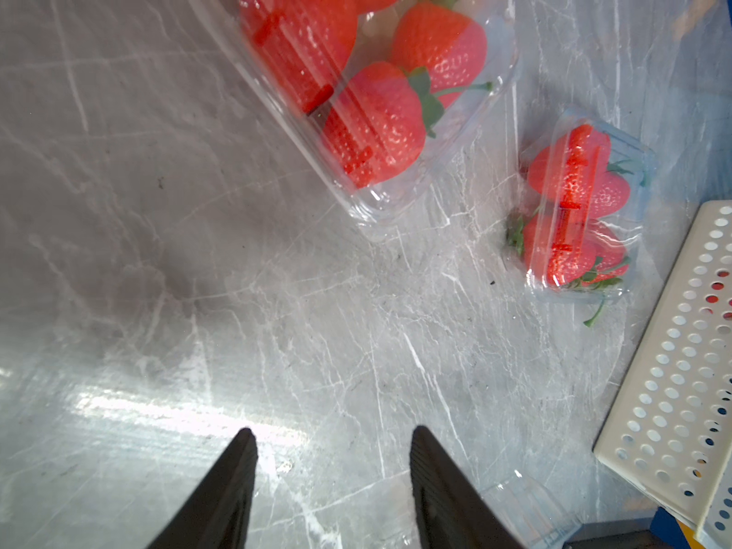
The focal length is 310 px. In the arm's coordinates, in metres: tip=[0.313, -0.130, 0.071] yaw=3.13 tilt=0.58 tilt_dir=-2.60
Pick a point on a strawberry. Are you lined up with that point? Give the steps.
Strawberry: pixel (300, 33)
Spot straight below the gripper: (278, 365)
Error right in the image ≈ -0.001 m
Error up in the image ≈ 0.116 m
Image right, in the arm's axes = (cos(yaw), sin(yaw)) = (cos(3.13), sin(3.13)) = (-1.000, 0.012)
Image up, in the arm's axes = (-sin(yaw), cos(yaw)) = (-0.012, -1.000)
Move = error right · image right + error up · image up = -0.001 · (-1.000, 0.012) + 0.116 · (-0.012, -1.000) = (0.000, -0.116) m
Target = tip + move = (0.313, -0.130) + (0.000, -0.116) = (0.313, -0.246) m
Distance to move = √(0.000² + (-0.116)²) = 0.116 m
Lined up (within 0.02 m)? 0.116 ≥ 0.02, so no
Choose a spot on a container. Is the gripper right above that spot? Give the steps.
Container: pixel (377, 78)
Spot straight below the gripper: (278, 365)
Error right in the image ≈ 0.027 m
Error up in the image ≈ 0.108 m
Image right, in the arm's axes = (cos(yaw), sin(yaw)) = (cos(3.13), sin(3.13)) = (-1.000, 0.012)
Image up, in the arm's axes = (-sin(yaw), cos(yaw)) = (-0.012, -1.000)
Move = error right · image right + error up · image up = 0.027 · (-1.000, 0.012) + 0.108 · (-0.012, -1.000) = (-0.028, -0.108) m
Target = tip + move = (0.313, -0.130) + (-0.028, -0.108) = (0.285, -0.238) m
Distance to move = √((-0.028)² + (-0.108)²) = 0.112 m
Lined up (within 0.02 m)? 0.112 ≥ 0.02, so no
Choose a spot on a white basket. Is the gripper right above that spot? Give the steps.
White basket: pixel (679, 427)
Spot straight below the gripper: (278, 365)
Error right in the image ≈ 0.376 m
Error up in the image ≈ -0.127 m
Image right, in the arm's axes = (cos(yaw), sin(yaw)) = (cos(3.13), sin(3.13)) = (-1.000, 0.012)
Image up, in the arm's axes = (-sin(yaw), cos(yaw)) = (-0.012, -1.000)
Move = error right · image right + error up · image up = 0.376 · (-1.000, 0.012) + (-0.127) · (-0.012, -1.000) = (-0.374, 0.132) m
Target = tip + move = (0.313, -0.130) + (-0.374, 0.132) = (-0.061, 0.002) m
Distance to move = √((-0.374)² + 0.132²) = 0.397 m
Lined up (within 0.02 m)? 0.397 ≥ 0.02, so no
